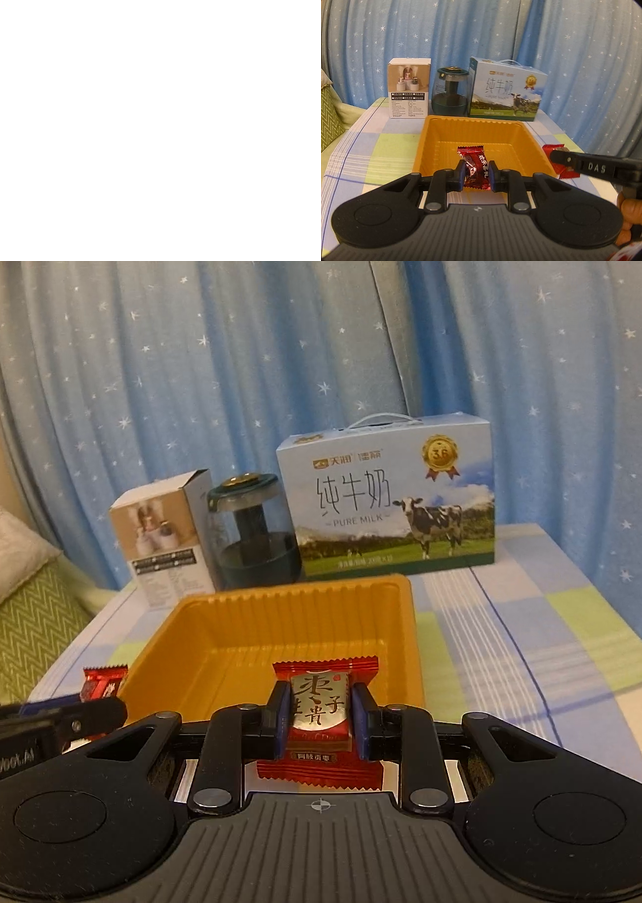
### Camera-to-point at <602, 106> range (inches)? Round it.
29 inches.

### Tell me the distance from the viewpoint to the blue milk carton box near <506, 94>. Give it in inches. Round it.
20 inches.

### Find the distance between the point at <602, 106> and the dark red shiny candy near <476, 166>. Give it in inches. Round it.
41 inches.

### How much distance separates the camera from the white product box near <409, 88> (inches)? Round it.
16 inches.

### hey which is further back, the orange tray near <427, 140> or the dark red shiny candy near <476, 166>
The orange tray.

